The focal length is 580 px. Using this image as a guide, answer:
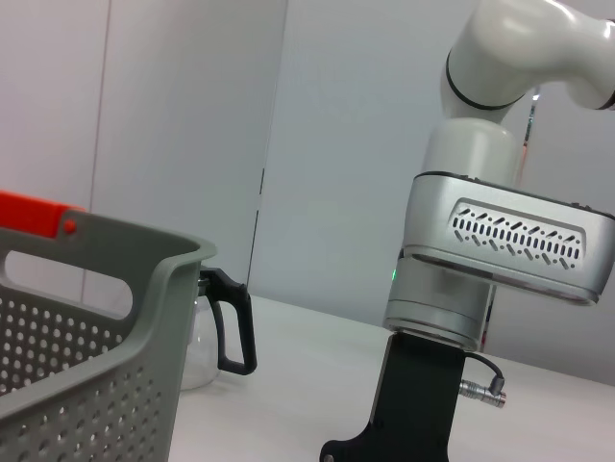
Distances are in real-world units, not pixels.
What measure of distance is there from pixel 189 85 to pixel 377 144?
1.055 ft

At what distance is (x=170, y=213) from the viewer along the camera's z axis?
74.7 cm

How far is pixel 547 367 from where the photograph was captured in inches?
35.08

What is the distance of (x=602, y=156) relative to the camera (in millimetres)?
840

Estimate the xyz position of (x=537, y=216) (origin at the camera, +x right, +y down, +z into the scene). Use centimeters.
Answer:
(14.2, -1.1, 35.4)

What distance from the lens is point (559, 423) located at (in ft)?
2.14

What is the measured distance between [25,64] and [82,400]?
364 millimetres

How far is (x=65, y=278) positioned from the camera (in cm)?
59.9

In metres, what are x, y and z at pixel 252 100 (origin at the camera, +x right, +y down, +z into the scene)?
(-0.074, -0.203, 0.887)

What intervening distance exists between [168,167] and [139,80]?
119 mm

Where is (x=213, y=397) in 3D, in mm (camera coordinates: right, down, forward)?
(-87, 161, 583)

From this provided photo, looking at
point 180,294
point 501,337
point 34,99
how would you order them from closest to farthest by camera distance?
1. point 180,294
2. point 34,99
3. point 501,337

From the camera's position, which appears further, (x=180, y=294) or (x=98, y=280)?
(x=98, y=280)

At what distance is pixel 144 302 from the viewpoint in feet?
0.90

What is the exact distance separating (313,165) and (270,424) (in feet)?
1.63

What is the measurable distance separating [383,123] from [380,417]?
0.60 m

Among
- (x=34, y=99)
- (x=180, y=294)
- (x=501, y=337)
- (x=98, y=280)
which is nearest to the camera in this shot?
(x=180, y=294)

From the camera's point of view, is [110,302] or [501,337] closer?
[110,302]

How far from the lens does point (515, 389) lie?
2.403 ft

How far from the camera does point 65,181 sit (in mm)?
571

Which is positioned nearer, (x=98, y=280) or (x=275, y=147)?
(x=98, y=280)

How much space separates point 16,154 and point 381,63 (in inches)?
22.44

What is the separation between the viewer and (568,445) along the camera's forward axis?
0.60 metres
